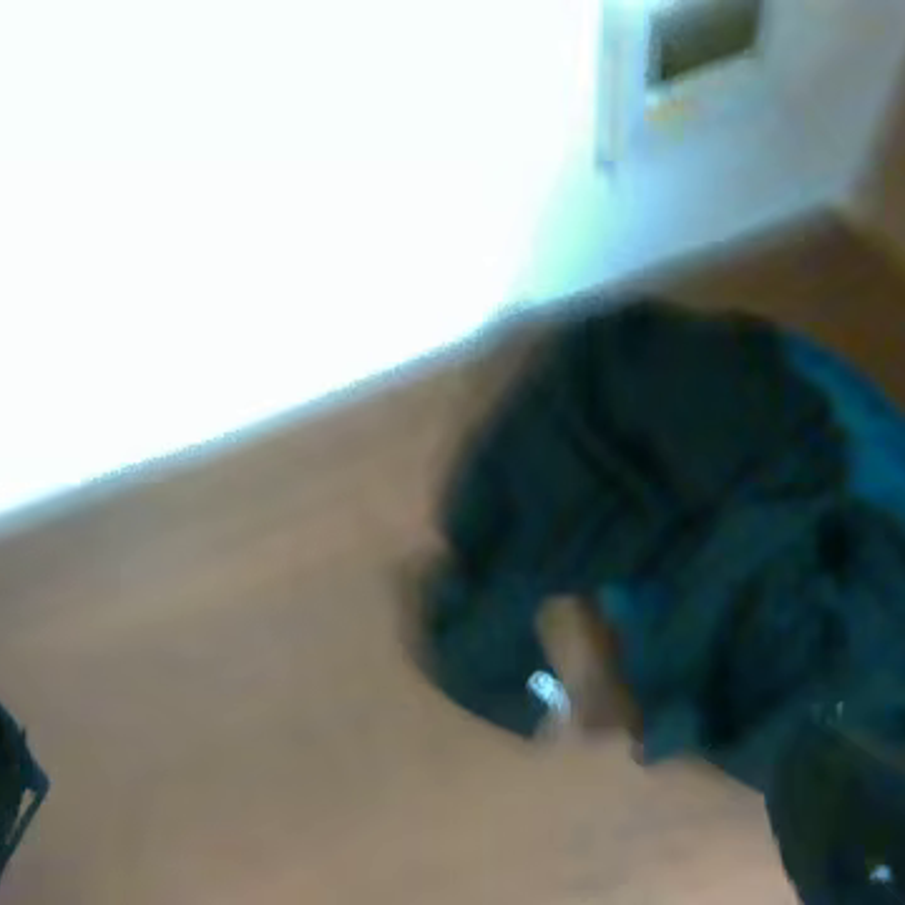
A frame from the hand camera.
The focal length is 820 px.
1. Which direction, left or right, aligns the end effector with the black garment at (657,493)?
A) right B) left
A) right
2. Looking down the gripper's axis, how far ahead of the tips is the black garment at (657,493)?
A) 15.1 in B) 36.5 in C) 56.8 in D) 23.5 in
A) 15.1 in
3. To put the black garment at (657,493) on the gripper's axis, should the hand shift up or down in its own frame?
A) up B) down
B) down
